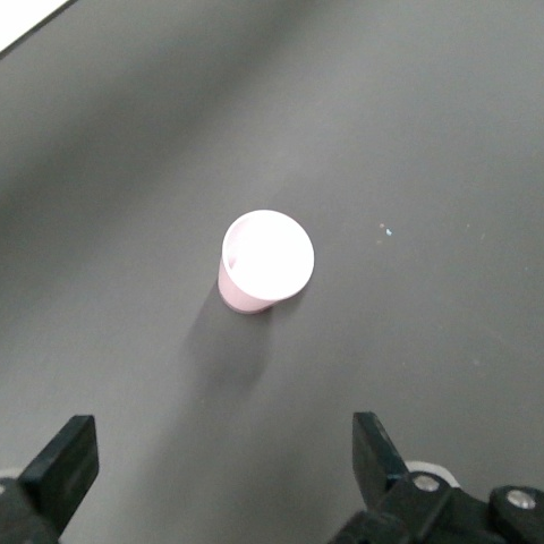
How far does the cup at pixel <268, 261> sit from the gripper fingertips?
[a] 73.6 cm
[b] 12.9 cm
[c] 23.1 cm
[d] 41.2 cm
c
